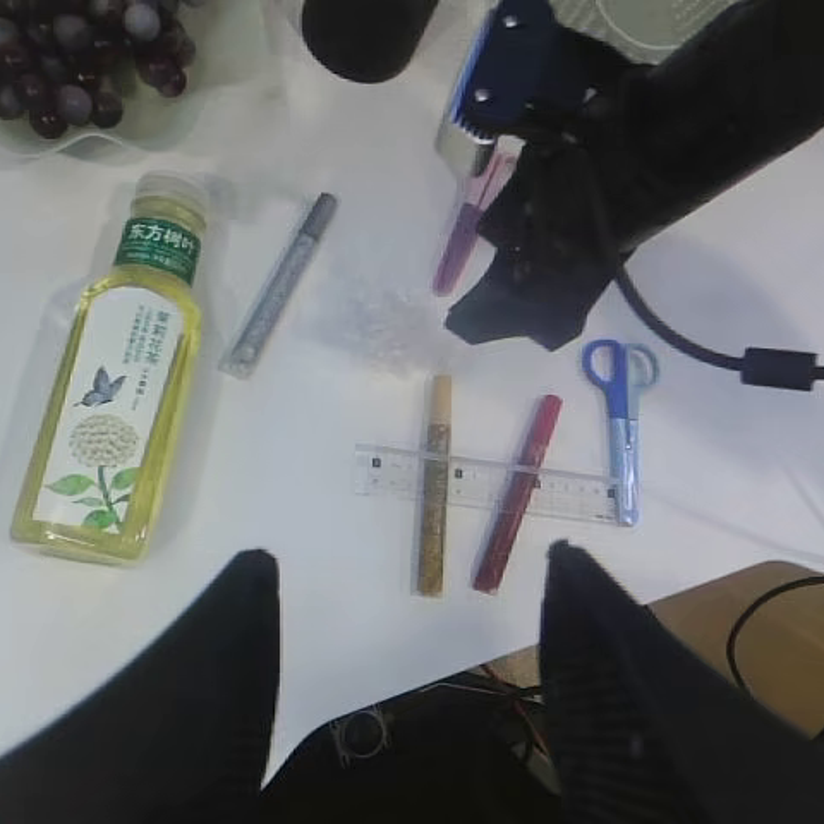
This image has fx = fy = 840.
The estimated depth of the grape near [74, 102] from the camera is 0.43 meters.
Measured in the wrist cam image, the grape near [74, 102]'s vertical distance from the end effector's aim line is 0.05 meters up.
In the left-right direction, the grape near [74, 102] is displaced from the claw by 0.17 meters left.
